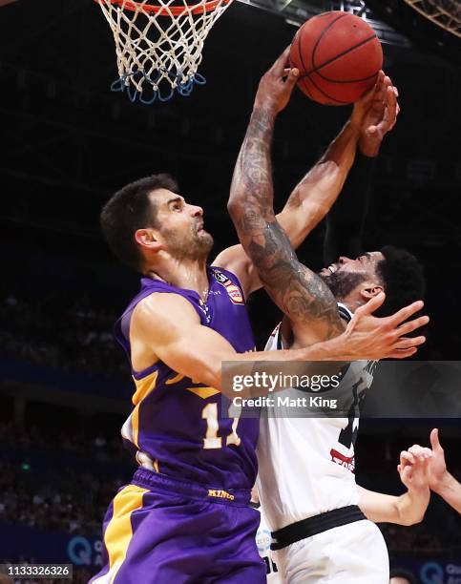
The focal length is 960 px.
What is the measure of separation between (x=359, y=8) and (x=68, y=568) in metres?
9.05

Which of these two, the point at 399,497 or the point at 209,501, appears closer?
the point at 209,501

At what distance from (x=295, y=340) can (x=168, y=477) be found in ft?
2.31

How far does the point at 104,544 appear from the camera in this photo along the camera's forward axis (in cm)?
335

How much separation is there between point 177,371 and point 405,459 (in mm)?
1309

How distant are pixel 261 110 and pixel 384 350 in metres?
1.25

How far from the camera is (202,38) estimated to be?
5.29m

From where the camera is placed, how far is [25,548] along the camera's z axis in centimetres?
1432

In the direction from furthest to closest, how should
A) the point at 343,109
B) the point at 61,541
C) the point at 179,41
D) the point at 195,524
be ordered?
the point at 343,109, the point at 61,541, the point at 179,41, the point at 195,524

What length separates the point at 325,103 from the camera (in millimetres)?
4062

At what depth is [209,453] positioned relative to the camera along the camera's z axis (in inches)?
129

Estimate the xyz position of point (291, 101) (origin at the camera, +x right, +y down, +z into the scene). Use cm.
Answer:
(113, -351, 1772)

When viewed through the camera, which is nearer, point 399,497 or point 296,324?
point 296,324

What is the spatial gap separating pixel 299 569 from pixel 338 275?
1167 millimetres

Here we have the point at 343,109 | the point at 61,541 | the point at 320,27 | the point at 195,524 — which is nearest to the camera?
the point at 195,524

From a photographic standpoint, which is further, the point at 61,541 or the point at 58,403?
the point at 58,403

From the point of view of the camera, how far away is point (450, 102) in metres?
17.6

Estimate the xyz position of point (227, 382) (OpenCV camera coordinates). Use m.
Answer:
(-0.01, 0.29, 3.04)

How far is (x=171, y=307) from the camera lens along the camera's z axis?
3.20m

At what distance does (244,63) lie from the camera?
17.1 m

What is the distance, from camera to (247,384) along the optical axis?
3.04m

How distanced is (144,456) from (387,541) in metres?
14.4

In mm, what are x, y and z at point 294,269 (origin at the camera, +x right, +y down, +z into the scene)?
(225, -79, 3387)
